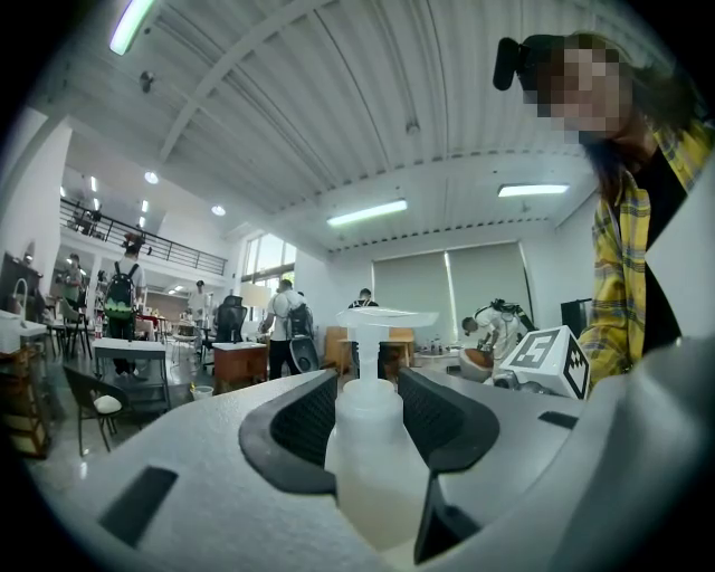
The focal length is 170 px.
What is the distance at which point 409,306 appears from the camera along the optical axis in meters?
3.760

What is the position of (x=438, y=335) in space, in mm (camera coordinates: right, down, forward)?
(1590, 1083, 3427)

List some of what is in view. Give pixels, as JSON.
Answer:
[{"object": "soap dispenser", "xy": [371, 453]}]

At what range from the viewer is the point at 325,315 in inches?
168.46

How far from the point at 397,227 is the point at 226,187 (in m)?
3.087

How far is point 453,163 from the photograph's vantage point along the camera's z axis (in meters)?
1.698

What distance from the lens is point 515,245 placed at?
3.020 m

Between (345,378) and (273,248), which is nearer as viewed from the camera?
(345,378)

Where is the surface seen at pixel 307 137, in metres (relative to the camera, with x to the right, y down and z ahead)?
(-0.614, -1.588, 1.418)

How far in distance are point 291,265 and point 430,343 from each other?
429.8cm

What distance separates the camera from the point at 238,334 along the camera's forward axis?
2.144 m

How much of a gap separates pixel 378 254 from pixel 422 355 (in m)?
2.487

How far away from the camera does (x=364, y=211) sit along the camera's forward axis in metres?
2.244

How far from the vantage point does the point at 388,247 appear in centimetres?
398.9

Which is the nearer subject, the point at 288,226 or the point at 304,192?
the point at 304,192

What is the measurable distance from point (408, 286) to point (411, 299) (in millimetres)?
320

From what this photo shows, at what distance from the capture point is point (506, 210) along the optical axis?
8.239ft

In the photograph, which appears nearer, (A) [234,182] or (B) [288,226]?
(A) [234,182]
